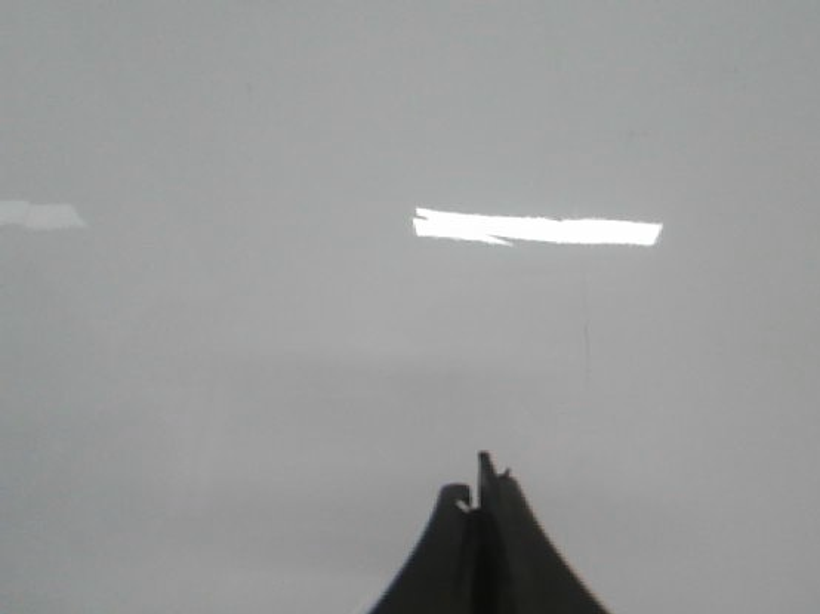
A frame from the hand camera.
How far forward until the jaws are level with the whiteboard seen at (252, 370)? roughly 22.5 centimeters
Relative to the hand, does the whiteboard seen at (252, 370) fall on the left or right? left
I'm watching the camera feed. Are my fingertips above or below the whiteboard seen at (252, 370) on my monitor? below
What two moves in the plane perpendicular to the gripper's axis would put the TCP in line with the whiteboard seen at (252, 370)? left: 10.9 centimeters and down: 6.7 centimeters
